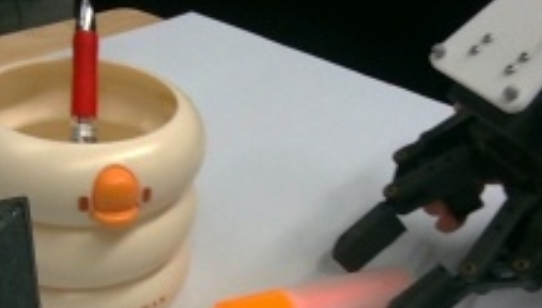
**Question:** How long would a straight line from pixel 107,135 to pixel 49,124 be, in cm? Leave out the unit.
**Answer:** 2.8

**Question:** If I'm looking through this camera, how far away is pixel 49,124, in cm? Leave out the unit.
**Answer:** 26.3

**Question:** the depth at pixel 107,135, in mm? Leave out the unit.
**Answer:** 270

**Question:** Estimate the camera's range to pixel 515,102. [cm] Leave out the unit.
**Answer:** 22.3

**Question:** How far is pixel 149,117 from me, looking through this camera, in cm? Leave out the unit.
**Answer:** 26.3

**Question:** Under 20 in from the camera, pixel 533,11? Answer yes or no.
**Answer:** yes

